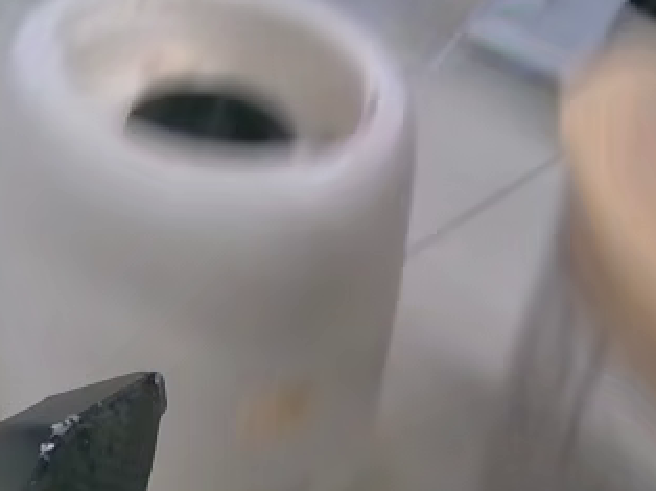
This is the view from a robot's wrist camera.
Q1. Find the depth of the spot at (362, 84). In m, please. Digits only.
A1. 0.229

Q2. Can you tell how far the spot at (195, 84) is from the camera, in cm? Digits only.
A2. 24.5

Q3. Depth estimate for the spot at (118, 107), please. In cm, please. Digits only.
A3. 22.0

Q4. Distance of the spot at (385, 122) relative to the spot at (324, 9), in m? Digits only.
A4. 0.056

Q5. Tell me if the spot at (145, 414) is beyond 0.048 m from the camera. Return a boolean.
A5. True

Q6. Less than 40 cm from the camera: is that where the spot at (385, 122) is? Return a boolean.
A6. True

